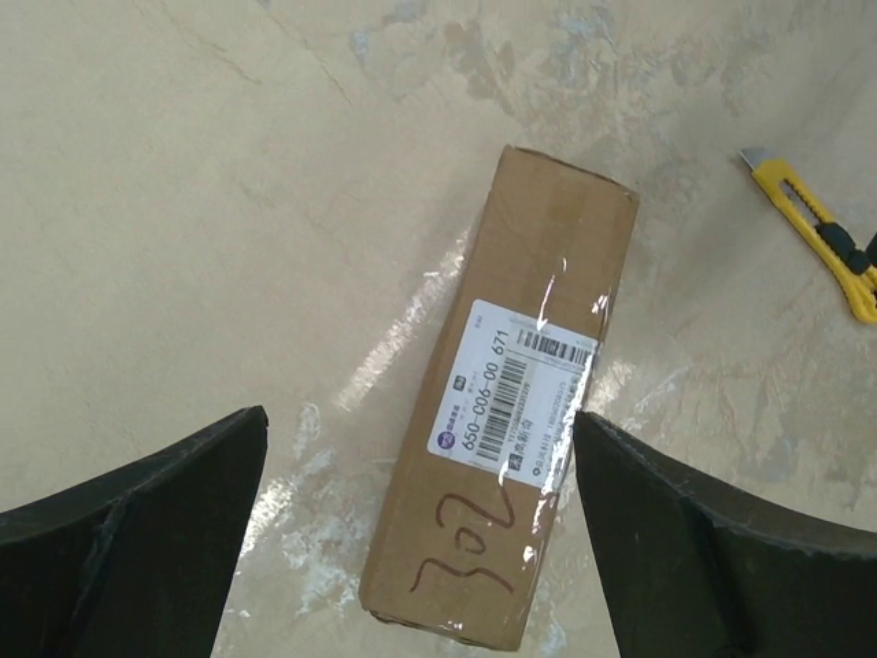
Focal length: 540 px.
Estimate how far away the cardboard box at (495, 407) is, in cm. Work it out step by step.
Actual size ≈ 22.8 cm
Edges: (435, 631), (562, 163)
Apparent size = sqrt((562 - 435)^2 + (631 - 163)^2) = 485 px
Depth = focal length * actual size / apparent size = 540 * 22.8 / 485 = 25.4 cm
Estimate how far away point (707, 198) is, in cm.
35.2
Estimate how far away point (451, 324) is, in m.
0.255
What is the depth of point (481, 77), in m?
0.349
